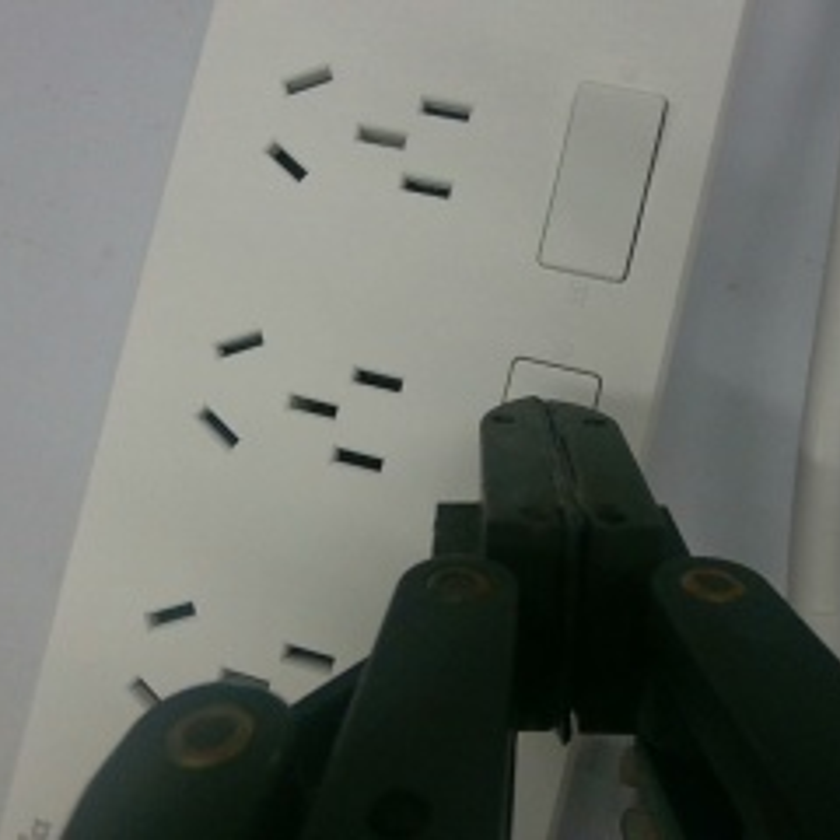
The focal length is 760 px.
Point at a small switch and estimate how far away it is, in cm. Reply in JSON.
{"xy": [617, 113], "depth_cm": 11.7}
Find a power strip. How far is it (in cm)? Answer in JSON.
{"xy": [432, 204], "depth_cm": 12.0}
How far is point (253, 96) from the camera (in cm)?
12.3
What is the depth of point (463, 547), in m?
0.082
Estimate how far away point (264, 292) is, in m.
0.121
